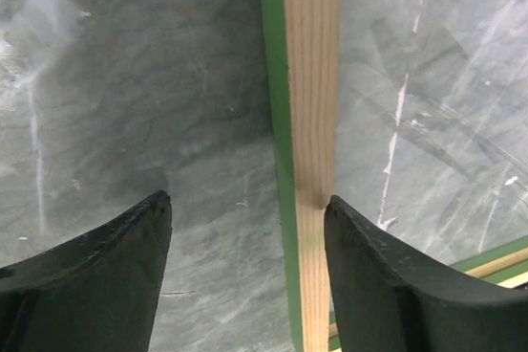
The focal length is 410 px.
[request] The wooden strip @ (311, 166) closer than 1 centimeter to the fingertips? Write 1 for yes and 0 for no.
[reply] 0
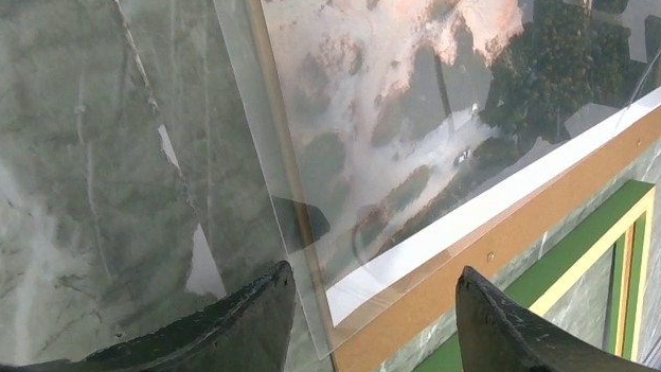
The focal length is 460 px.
[request] The brown backing board @ (508, 234) closer than 10 centimeters to the fingertips? Write 1 for yes and 0 for no.
[reply] 0
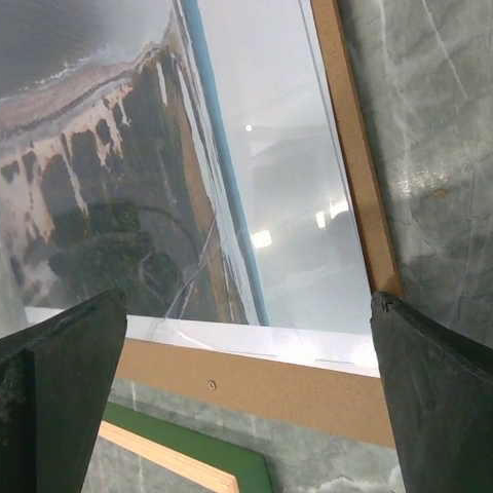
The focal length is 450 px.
[request] The wooden strip @ (166, 457) closer than 10 centimeters to the fingertips? Write 1 for yes and 0 for no.
[reply] 0
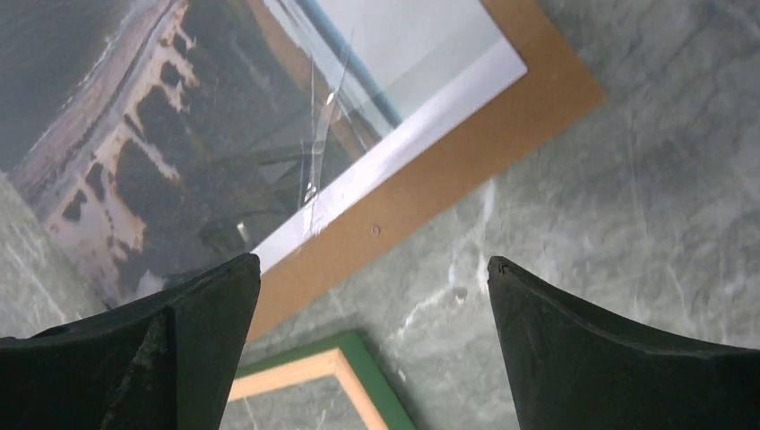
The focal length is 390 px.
[request] The brown backing board @ (555, 94) closer than 3.8 centimeters to the fingertips? Write 1 for yes and 0 for no.
[reply] 0
